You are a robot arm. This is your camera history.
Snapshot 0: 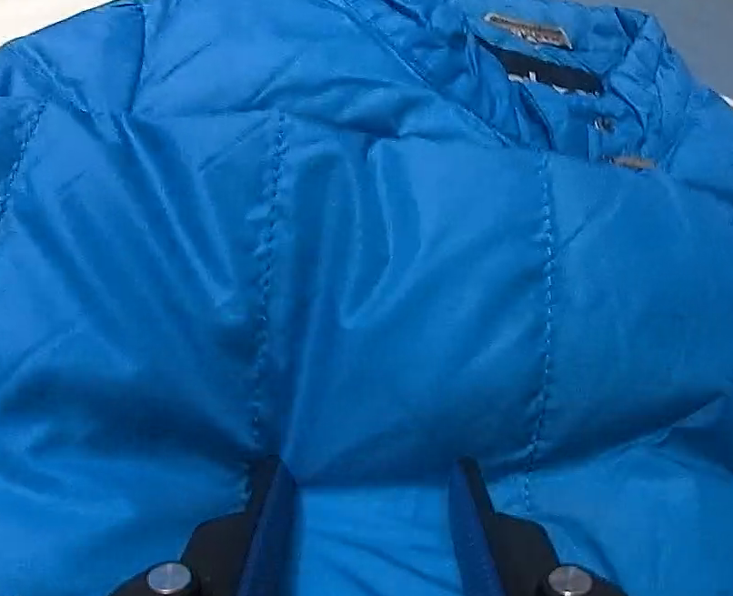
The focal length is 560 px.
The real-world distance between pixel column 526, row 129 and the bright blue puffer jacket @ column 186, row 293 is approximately 12.7 centimeters.
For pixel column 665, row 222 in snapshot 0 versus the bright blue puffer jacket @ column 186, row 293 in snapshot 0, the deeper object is pixel column 665, row 222 in snapshot 0.
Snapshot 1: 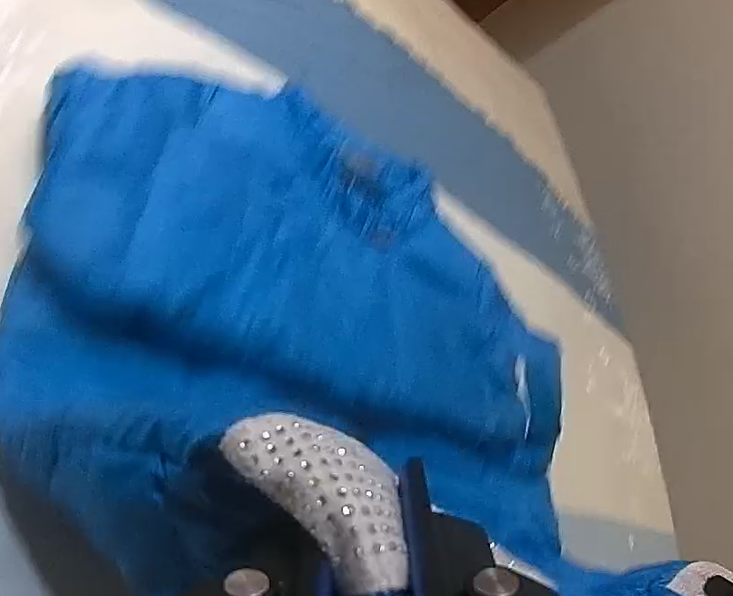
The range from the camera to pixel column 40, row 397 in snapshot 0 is 9.6 centimeters.
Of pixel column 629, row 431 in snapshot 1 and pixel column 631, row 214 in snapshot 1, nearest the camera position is pixel column 629, row 431 in snapshot 1.
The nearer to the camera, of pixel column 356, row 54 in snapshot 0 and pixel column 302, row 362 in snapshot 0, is pixel column 302, row 362 in snapshot 0.
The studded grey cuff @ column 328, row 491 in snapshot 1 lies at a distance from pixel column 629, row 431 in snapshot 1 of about 69.1 centimeters.
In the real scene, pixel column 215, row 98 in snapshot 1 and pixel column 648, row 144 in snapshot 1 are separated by 135.0 centimeters, point to point.
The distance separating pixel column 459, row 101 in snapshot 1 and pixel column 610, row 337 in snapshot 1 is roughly 41.2 centimeters.
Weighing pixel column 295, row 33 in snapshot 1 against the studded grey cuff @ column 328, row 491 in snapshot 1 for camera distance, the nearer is the studded grey cuff @ column 328, row 491 in snapshot 1.
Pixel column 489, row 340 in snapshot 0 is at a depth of 11.7 centimeters.
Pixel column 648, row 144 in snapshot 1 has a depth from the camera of 133.0 centimeters.
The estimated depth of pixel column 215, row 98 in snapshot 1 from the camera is 32.7 centimeters.
